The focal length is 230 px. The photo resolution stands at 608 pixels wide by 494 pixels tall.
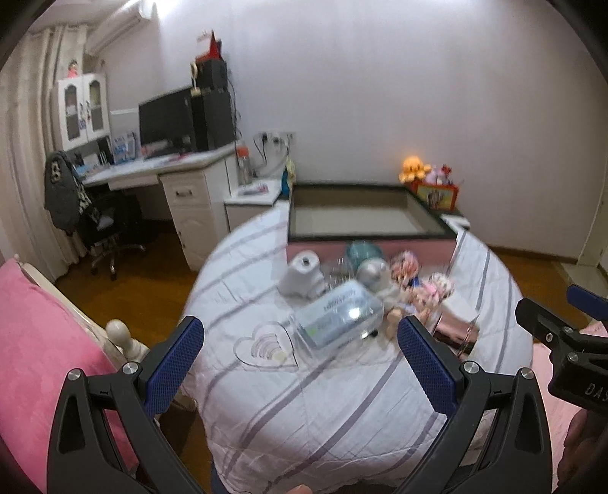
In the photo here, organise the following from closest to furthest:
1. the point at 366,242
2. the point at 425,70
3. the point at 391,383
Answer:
1. the point at 391,383
2. the point at 366,242
3. the point at 425,70

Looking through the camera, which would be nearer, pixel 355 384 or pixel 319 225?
pixel 355 384

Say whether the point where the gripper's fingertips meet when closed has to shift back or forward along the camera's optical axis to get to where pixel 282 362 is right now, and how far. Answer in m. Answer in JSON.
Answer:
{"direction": "forward", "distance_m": 0.092}

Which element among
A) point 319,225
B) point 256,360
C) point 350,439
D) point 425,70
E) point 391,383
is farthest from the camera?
point 425,70

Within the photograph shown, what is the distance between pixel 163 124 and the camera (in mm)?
1290

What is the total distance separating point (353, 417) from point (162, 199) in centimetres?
220.6

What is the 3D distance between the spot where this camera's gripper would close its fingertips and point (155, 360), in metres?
0.08

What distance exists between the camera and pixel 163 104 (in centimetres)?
120.9

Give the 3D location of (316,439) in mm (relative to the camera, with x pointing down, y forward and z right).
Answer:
(165, 154, 16)

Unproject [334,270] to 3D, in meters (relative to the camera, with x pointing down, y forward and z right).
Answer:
(0.029, 0.331, 0.051)

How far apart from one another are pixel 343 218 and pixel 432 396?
1.436 ft

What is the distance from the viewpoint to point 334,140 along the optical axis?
137.2 cm

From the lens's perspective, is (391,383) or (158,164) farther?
(158,164)

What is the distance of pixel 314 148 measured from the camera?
1.42 m

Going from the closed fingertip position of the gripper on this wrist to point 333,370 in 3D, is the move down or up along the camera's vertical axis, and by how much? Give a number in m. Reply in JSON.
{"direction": "down", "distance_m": 0.088}

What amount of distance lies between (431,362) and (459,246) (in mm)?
419

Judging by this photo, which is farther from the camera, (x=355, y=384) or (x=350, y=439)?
(x=355, y=384)

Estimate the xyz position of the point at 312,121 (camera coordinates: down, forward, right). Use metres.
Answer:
(-0.816, 1.321, 0.093)

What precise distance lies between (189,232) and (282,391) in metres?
1.29

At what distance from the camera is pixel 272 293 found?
31.2 cm

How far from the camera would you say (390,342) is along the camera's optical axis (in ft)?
0.78

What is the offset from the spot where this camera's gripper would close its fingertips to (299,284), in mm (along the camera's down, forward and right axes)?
(9, 163, 2)

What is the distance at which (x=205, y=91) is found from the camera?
101.5 cm

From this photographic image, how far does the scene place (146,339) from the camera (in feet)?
3.28

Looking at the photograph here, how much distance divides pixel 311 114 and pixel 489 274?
135.7 cm

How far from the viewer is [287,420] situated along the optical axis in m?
0.17

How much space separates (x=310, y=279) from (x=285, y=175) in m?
1.17
